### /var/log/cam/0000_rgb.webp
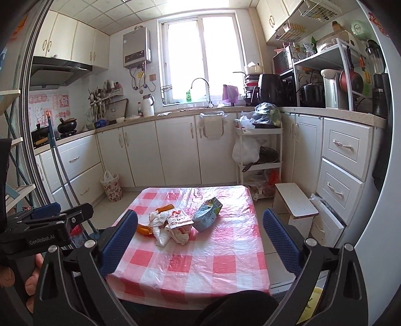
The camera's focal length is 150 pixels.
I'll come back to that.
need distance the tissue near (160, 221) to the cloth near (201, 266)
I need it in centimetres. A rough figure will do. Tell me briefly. approx 21 cm
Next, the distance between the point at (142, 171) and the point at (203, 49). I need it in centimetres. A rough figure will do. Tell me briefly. Around 170 cm, point to point.
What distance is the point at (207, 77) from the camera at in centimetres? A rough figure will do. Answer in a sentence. The depth is 170 cm.
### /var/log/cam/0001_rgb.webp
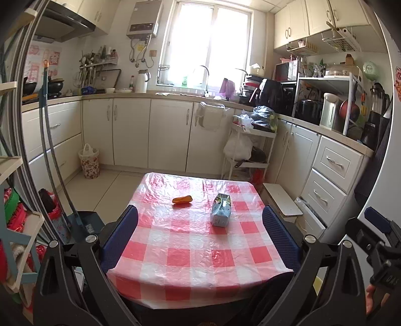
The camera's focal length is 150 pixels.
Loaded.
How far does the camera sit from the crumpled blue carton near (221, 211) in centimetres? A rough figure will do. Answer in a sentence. It's 45 cm away.
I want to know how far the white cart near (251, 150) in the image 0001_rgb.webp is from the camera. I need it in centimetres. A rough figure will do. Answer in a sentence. The depth is 118 cm.
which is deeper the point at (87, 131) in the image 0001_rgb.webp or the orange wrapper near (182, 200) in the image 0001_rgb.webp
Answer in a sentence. The point at (87, 131) in the image 0001_rgb.webp sits farther back.
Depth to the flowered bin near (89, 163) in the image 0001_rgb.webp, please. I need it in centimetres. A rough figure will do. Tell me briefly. 117 cm, roughly.
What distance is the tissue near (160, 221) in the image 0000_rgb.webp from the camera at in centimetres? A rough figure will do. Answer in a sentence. The depth is 47 cm.
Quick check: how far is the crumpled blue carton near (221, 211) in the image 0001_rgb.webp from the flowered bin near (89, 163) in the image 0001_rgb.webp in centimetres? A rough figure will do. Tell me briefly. Just about 131 cm.
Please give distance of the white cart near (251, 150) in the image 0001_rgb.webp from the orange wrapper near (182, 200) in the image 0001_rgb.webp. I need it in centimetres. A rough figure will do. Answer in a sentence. That's roughly 84 cm.
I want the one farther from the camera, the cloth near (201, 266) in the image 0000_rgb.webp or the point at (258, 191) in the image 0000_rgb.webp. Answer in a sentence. The point at (258, 191) in the image 0000_rgb.webp, it's more distant.
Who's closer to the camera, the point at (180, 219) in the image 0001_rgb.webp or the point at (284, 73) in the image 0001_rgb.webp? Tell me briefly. Should be the point at (180, 219) in the image 0001_rgb.webp.
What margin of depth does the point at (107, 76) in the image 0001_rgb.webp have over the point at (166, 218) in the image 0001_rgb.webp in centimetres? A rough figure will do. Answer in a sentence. The gap is 95 cm.
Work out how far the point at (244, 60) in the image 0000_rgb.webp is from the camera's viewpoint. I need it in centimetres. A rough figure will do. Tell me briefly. Looks like 154 cm.
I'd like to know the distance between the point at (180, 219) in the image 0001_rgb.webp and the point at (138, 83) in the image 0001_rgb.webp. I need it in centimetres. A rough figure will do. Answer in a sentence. That's roughly 159 cm.
